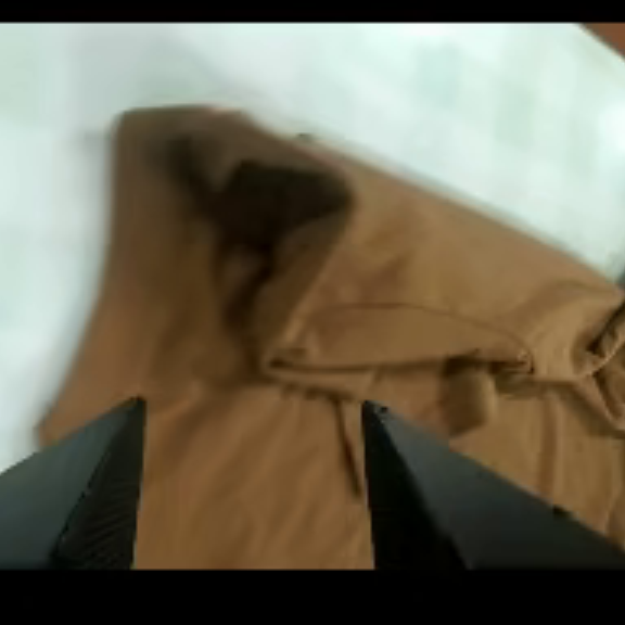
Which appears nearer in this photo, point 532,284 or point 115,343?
point 115,343

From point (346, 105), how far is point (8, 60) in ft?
0.550

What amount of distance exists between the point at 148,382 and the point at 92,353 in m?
0.027

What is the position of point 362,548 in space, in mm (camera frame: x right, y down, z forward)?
(26, 121, 405)

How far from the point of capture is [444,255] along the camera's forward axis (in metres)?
0.422

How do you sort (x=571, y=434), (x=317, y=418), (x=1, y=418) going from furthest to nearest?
1. (x=571, y=434)
2. (x=317, y=418)
3. (x=1, y=418)

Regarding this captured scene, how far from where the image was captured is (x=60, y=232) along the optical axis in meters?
0.289

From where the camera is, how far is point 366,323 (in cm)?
39.1

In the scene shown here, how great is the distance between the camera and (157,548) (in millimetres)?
324

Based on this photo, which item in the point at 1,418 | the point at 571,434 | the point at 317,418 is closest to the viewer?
the point at 1,418

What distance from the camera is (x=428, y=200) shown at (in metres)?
0.415

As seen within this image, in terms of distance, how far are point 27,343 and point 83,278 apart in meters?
0.033

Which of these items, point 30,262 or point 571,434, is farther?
point 571,434

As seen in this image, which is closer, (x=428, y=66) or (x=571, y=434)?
(x=428, y=66)

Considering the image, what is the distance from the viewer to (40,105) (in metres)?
0.280

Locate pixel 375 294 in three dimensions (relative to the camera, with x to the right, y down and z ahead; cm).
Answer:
(3.2, -0.9, 39.5)

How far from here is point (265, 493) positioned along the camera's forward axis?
0.360 m

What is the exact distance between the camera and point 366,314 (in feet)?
1.288

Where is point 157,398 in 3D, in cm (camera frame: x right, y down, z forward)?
(-6.3, 3.6, 31.9)

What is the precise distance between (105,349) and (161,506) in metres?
0.071

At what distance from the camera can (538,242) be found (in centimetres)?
49.0

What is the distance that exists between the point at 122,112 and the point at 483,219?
227 millimetres
